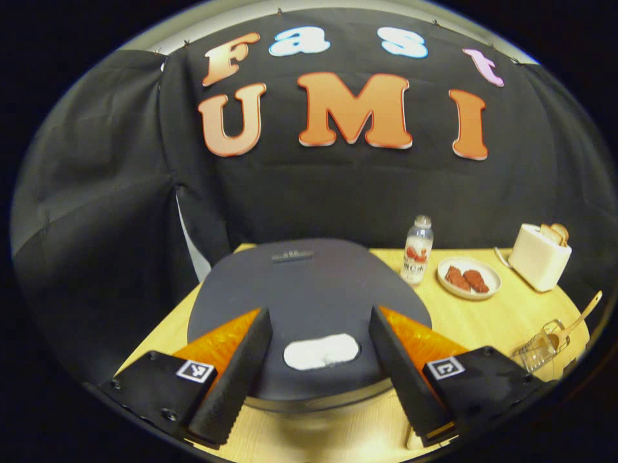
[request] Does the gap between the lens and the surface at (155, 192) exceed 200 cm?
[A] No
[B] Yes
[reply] [A]
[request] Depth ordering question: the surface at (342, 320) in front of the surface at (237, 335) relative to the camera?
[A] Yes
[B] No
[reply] [B]
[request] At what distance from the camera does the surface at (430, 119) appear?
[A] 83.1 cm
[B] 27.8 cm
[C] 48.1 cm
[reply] [C]
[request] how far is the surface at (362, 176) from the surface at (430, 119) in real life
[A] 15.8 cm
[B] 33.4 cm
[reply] [B]
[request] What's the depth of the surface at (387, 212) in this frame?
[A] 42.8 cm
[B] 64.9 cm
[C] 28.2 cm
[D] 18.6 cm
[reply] [B]
